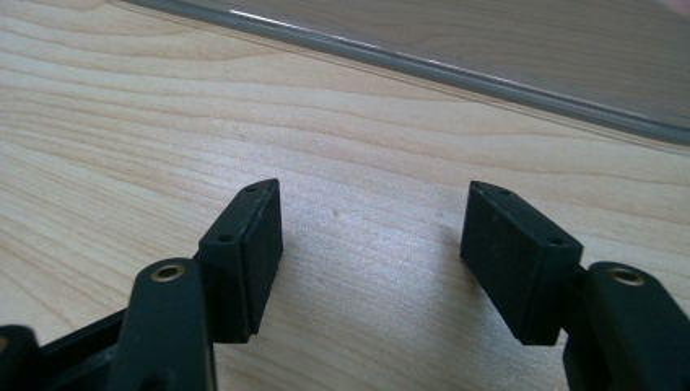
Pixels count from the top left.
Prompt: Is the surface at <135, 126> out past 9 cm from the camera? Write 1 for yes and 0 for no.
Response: 1

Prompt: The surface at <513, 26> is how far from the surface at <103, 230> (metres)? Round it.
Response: 0.19 m.

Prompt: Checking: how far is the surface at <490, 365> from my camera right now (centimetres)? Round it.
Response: 9 cm.

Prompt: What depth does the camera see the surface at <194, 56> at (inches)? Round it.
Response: 6 in.

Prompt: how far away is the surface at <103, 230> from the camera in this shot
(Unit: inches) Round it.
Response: 4 in.

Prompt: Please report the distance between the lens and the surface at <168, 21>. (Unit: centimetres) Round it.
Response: 16 cm.

